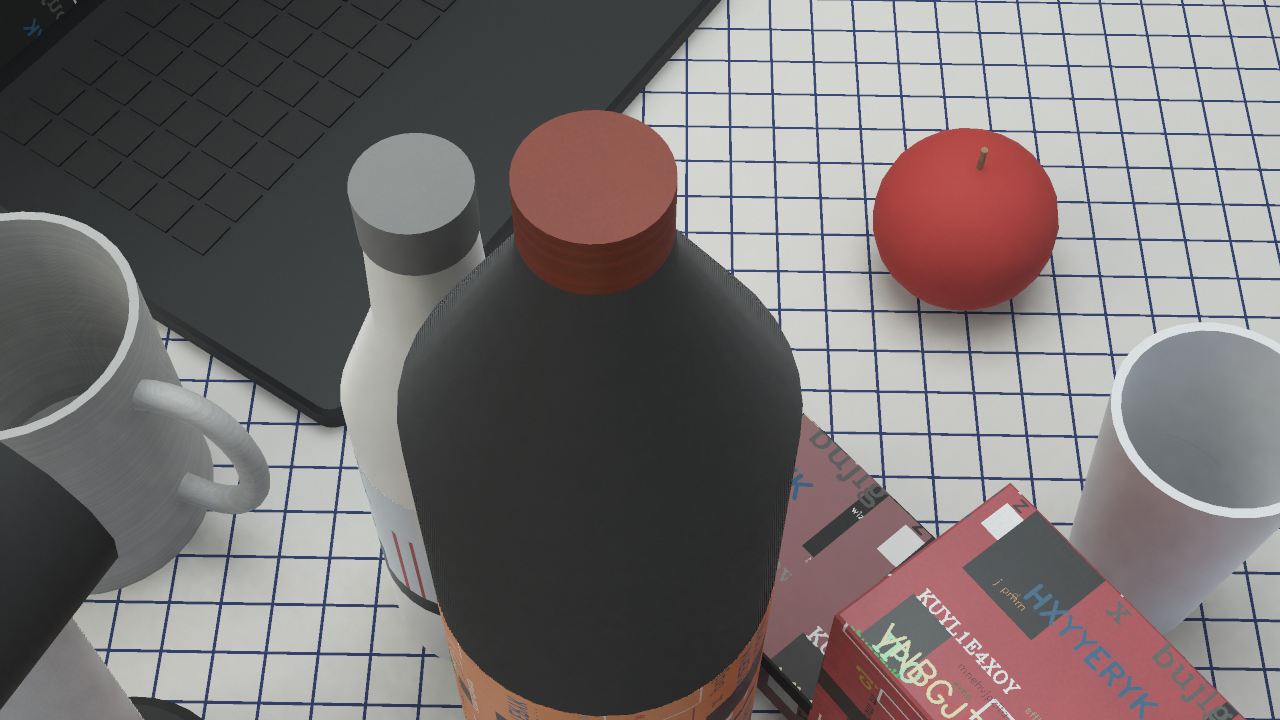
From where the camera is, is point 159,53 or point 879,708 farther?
point 159,53

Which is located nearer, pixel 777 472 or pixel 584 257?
pixel 584 257

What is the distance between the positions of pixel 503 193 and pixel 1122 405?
0.853 ft

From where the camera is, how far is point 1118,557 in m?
0.544

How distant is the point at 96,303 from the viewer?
584 mm

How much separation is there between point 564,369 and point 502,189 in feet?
1.186

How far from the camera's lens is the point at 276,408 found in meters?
0.638

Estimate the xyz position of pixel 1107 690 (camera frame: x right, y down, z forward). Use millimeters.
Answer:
(110, 78, 405)

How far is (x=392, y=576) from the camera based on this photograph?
1.822ft

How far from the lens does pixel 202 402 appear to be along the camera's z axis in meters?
0.530

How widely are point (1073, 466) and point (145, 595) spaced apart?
13.20 inches

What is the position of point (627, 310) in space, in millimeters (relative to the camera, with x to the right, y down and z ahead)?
(-2, -9, 316)

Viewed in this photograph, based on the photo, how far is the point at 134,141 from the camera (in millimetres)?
687

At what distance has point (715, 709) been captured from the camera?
441 mm

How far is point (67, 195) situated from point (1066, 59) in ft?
1.362

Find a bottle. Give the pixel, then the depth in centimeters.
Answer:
(601, 448), 33.2 centimeters

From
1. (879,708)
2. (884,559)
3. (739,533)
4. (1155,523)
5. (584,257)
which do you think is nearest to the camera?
(584,257)

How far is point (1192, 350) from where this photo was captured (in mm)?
530
